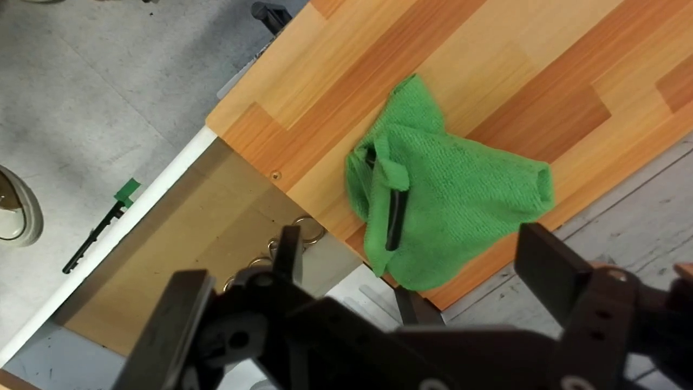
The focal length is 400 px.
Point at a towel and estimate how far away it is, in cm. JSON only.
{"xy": [477, 188], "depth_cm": 23.0}
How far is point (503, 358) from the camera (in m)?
0.09
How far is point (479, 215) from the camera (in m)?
0.24
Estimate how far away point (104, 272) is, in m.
0.43
